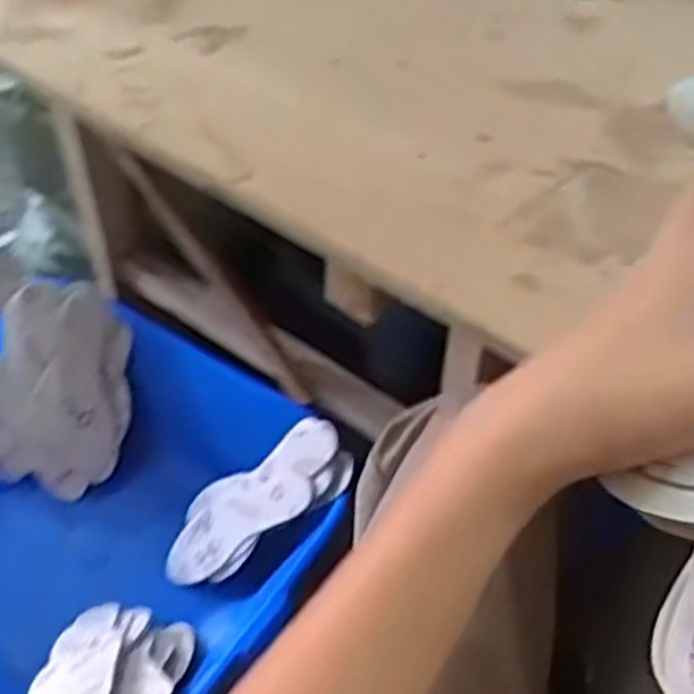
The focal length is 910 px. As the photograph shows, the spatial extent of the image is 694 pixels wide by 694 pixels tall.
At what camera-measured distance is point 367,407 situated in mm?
1068

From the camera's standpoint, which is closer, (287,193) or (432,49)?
(287,193)

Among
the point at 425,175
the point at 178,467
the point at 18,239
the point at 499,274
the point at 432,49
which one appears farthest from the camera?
the point at 18,239

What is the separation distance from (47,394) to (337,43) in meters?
0.68

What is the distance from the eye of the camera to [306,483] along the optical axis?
1022 mm

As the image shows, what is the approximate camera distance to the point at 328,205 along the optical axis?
55.7cm

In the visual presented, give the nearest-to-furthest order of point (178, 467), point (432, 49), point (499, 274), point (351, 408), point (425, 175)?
point (499, 274) < point (425, 175) < point (432, 49) < point (351, 408) < point (178, 467)

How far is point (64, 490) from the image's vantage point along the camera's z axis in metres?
1.18

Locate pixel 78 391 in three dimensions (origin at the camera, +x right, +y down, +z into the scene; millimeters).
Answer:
(-346, 57, 1161)

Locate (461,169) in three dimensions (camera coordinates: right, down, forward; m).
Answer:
(0.073, -0.112, 0.588)

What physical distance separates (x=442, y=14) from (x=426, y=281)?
27.7 cm

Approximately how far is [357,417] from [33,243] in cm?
59.6

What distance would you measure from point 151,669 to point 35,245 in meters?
0.68

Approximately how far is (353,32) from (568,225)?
24.0 centimetres

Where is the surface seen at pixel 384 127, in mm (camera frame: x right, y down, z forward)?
(24, -143, 605)

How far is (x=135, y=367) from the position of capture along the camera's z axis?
1.18 m

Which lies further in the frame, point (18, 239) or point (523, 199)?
point (18, 239)

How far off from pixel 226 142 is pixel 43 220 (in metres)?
0.83

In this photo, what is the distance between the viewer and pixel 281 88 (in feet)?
2.04

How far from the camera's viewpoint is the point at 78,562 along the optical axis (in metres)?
1.15

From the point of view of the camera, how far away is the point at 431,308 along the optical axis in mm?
518

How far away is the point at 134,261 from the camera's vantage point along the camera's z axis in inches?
46.54

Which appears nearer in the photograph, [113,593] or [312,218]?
[312,218]
